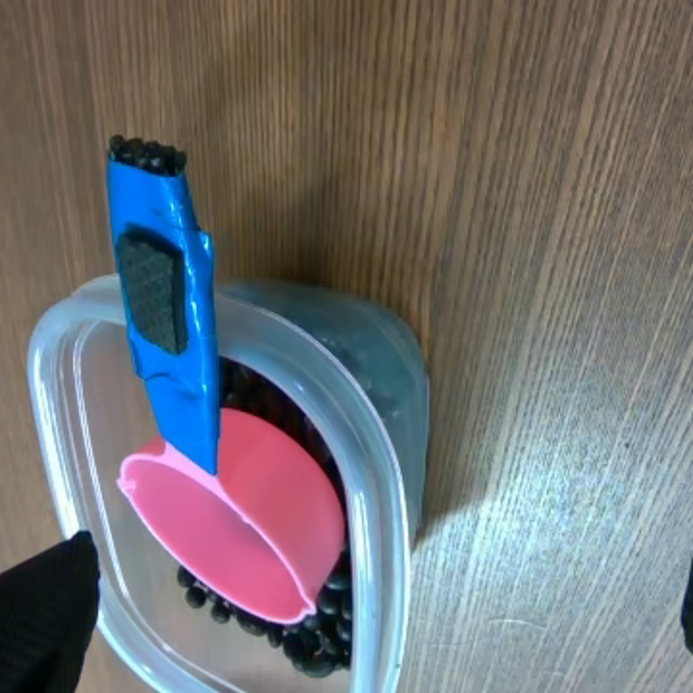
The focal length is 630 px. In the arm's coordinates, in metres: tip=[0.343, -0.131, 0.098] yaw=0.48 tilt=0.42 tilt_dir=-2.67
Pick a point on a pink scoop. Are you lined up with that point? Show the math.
Pink scoop: at (268, 528)
Going straight down, the gripper lands at: (554, 325)
Gap right in the picture ≈ -0.058 m
Gap up in the picture ≈ -0.044 m
Picture right, in the arm's axes = (cos(yaw), sin(yaw)) = (cos(0.48), sin(0.48)) = (0.887, 0.462)
Picture up, in the arm's axes = (-sin(yaw), cos(yaw)) = (-0.462, 0.887)
Move = gap right * picture right + gap up * picture up = -0.058 * (0.887, 0.462) + (-0.044) * (-0.462, 0.887) = (-0.031, -0.066) m
Target = tip + move = (0.343, -0.131) + (-0.031, -0.066) = (0.312, -0.197) m
Length of the move = sqrt((-0.031)^2 + (-0.066)^2) = 0.073 m
Lined up (within 0.02 m)? 0.073 >= 0.02, so no
